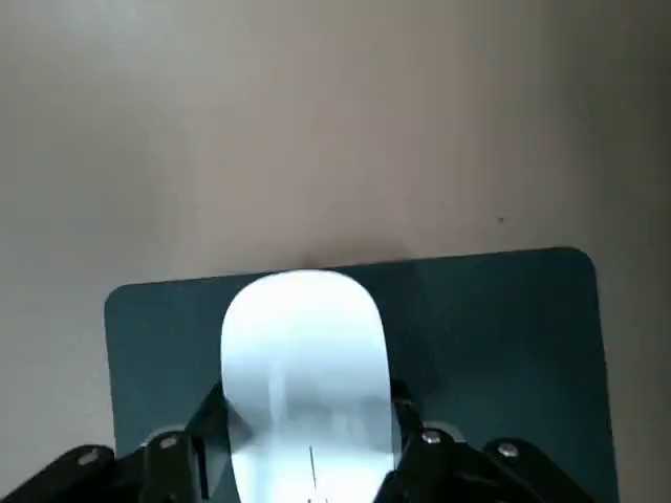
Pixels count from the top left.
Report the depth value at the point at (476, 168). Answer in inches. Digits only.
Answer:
6.5
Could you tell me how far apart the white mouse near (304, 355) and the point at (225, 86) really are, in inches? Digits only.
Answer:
4.8
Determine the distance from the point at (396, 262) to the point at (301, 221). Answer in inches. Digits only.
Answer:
1.7
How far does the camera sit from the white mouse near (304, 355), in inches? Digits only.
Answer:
5.5
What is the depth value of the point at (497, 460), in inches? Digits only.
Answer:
4.0
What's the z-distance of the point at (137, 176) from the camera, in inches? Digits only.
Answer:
7.1
